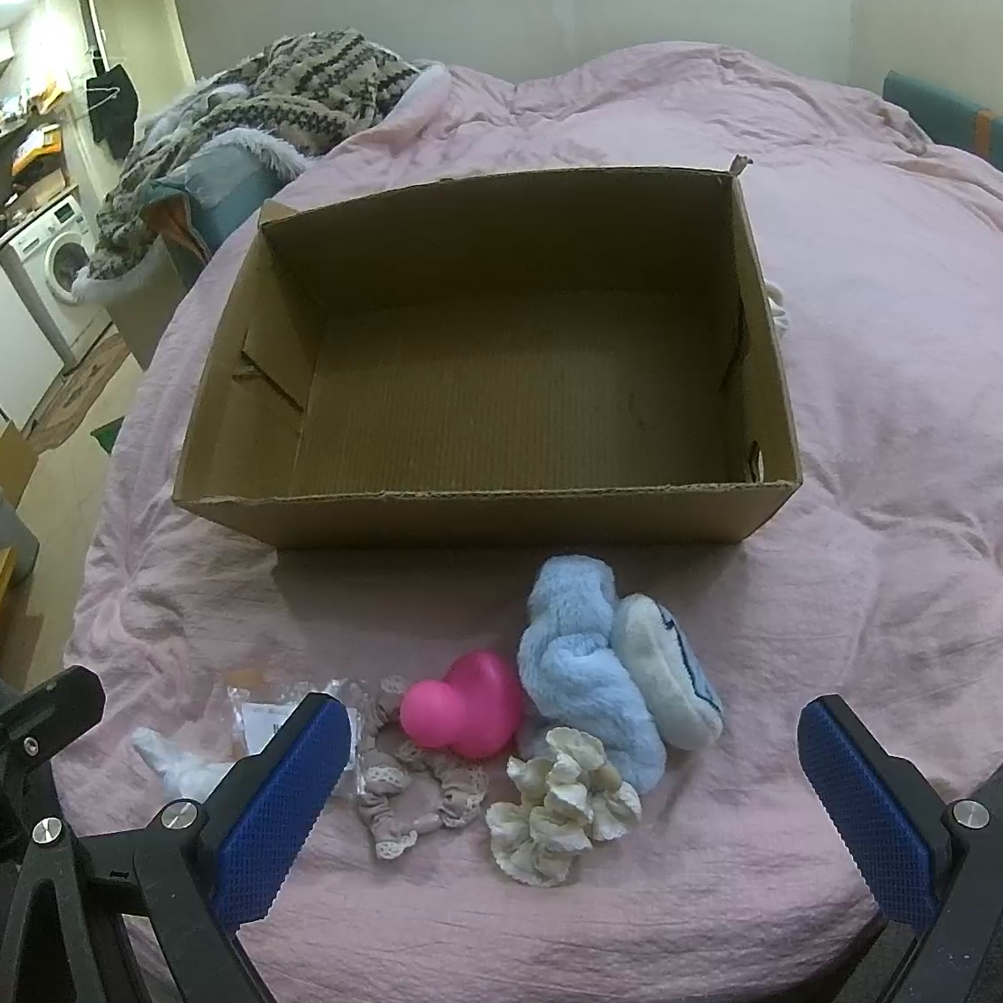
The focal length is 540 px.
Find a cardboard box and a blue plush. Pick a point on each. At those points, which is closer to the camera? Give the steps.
Cardboard box: at (548, 355), depth ≈ 32.6 cm
Blue plush: at (578, 681), depth ≈ 18.4 cm
Compare the depths: 18.4 < 32.6
Closer: blue plush
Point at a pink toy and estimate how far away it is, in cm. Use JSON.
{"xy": [470, 713], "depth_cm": 20.7}
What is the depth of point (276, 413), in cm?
29.7
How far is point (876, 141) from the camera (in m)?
0.82
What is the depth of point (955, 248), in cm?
50.5
